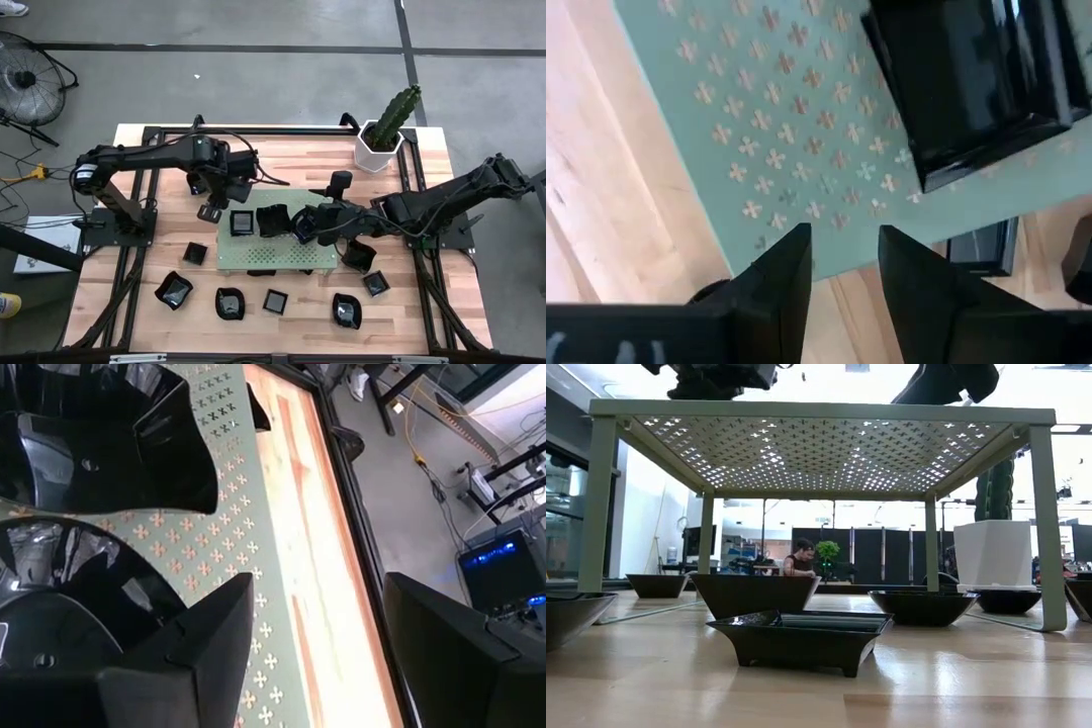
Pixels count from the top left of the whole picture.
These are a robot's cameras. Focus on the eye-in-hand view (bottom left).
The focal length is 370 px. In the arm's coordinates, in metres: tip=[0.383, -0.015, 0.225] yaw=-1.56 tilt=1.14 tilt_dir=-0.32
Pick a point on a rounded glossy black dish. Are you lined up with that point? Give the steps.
Rounded glossy black dish: pixel (25, 603)
Where the gripper would land if lowered straight down: (113, 718)
Gap right in the picture ≈ -0.073 m
Gap up in the picture ≈ 0.004 m
Picture right, in the arm's axes = (cos(yaw), sin(yaw)) = (cos(-1.56), sin(-1.56)) = (0.011, -1.000)
Picture up, in the arm's axes = (-sin(yaw), cos(yaw)) = (1.000, 0.011)
Move = gap right × picture right + gap up × picture up = -0.073 × (0.011, -1.000) + 0.004 × (1.000, 0.011) = (0.003, 0.073) m
Target = tip + move = (0.383, -0.015) + (0.003, 0.073) = (0.386, 0.058) m
Length of the move = √(0.003² + 0.073²) = 0.073 m
Lined up (within 0.02 m)? 0.073 ≥ 0.02, so no
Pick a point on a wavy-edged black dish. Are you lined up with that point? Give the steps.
Wavy-edged black dish: pixel (88, 431)
Where the gripper would land if lowered straight down: (113, 718)
Gap right in the picture ≈ -0.080 m
Gap up in the picture ≈ 0.092 m
Picture right, in the arm's axes = (cos(yaw), sin(yaw)) = (cos(-1.56), sin(-1.56)) = (0.011, -1.000)
Picture up, in the arm's axes = (-sin(yaw), cos(yaw)) = (1.000, 0.011)
Move = gap right × picture right + gap up × picture up = -0.080 × (0.011, -1.000) + 0.092 × (1.000, 0.011) = (0.091, 0.081) m
Target = tip + move = (0.383, -0.015) + (0.091, 0.081) = (0.474, 0.066) m
Length of the move = √(0.091² + 0.081²) = 0.122 m
Lined up (within 0.02 m)? 0.122 ≥ 0.02, so no
